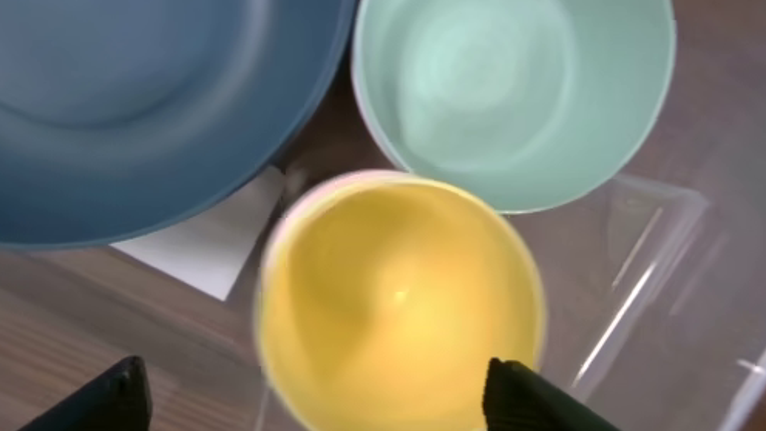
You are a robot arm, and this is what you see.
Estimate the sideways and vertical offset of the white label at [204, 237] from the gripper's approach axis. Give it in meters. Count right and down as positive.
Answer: -0.063, 0.048
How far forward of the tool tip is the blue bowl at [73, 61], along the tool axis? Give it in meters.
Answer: 0.140
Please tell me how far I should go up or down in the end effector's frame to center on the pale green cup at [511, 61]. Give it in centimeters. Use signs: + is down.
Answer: -3.3
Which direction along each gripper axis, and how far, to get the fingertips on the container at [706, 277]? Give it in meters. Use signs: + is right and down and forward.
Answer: 0.213, 0.087, 0.168
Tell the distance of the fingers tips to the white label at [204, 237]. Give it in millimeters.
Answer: 164
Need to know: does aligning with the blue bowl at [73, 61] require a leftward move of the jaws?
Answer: yes
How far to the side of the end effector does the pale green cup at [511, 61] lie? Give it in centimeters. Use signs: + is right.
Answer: 8.2
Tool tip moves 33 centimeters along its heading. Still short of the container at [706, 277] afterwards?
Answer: no
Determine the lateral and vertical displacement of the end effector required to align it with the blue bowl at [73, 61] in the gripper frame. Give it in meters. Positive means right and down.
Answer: -0.108, -0.037
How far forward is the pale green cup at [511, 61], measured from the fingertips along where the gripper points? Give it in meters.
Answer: 0.162
